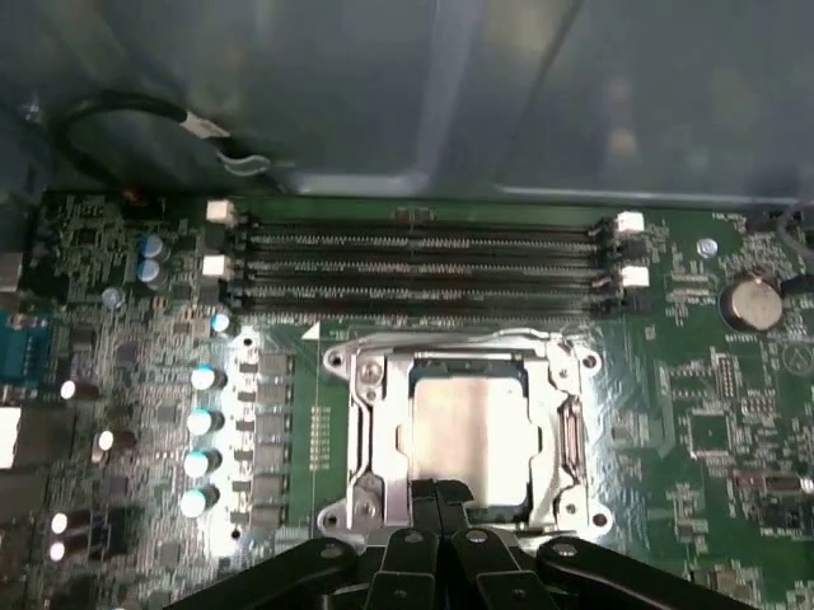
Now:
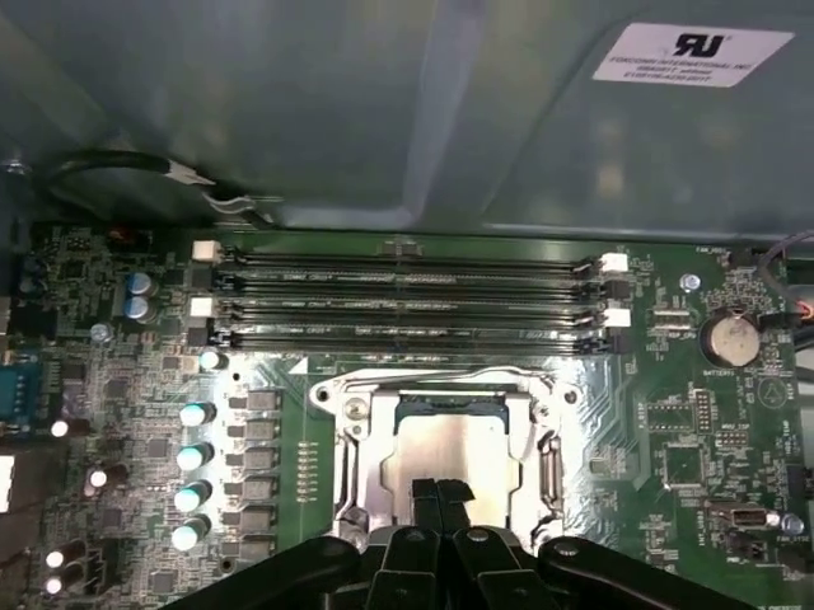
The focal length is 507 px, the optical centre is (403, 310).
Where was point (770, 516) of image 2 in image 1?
[804, 483]
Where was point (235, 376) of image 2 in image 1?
[247, 342]
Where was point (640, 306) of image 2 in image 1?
[657, 271]
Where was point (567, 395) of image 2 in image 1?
[586, 360]
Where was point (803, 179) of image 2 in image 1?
out of view
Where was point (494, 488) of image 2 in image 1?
[513, 454]
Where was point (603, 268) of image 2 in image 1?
[619, 229]
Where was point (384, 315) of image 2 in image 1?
[398, 279]
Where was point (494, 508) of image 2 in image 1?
[514, 473]
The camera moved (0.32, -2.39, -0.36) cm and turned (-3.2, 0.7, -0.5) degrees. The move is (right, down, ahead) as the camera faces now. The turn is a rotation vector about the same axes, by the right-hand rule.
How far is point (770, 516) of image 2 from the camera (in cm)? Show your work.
In image 1: (804, 483)
Lens distortion: small
Without the rotation = (804, 483) rotated by (3.2, -0.7, 0.5) degrees = (786, 454)
Parallax in y = 454 - 516 = -62 px
Pixels from centre = 454 - 310 = 144 px
Depth = (focal length * move down - pixels from centre * move ahead) / parallax = (507 * (-2.39) - 144 * (-0.36)) / (-62) = (-1211.73 - (-51.84)) / (-62) = -1159.89 / (-62) = 18.7 cm
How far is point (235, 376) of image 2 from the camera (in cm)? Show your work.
In image 1: (247, 342)
Lens distortion: small
Without the rotation = (247, 342) rotated by (3.2, -0.7, 0.5) degrees = (240, 312)
Parallax in y = 312 - 376 = -64 px
Pixels from centre = 312 - 310 = 2 px
Depth = (focal length * move down - pixels from centre * move ahead) / parallax = (507 * (-2.39) - 2 * (-0.36)) / (-64) = (-1211.73 - (-0.72)) / (-64) = -1211.01 / (-64) = 18.9 cm
